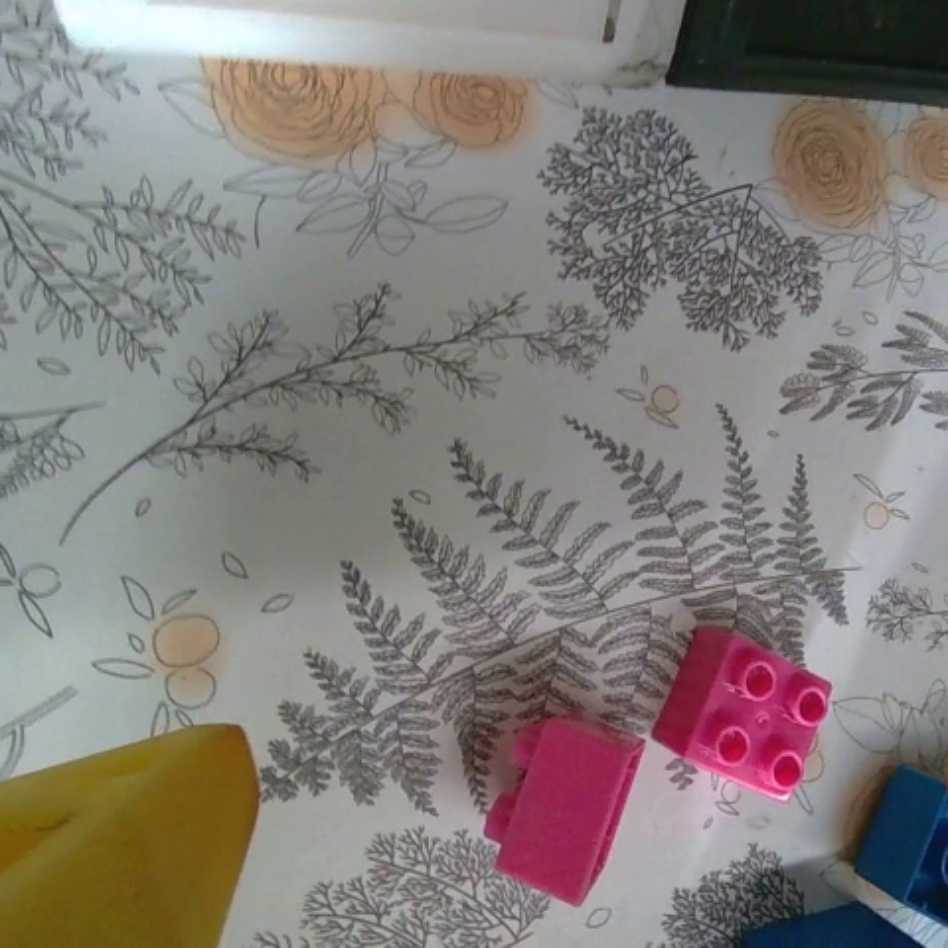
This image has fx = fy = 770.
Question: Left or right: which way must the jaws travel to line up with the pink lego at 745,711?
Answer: right

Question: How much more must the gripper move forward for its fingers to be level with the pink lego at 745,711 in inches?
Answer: 2.8

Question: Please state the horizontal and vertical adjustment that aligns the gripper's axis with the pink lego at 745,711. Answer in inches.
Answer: right by 1.4, down by 2.3

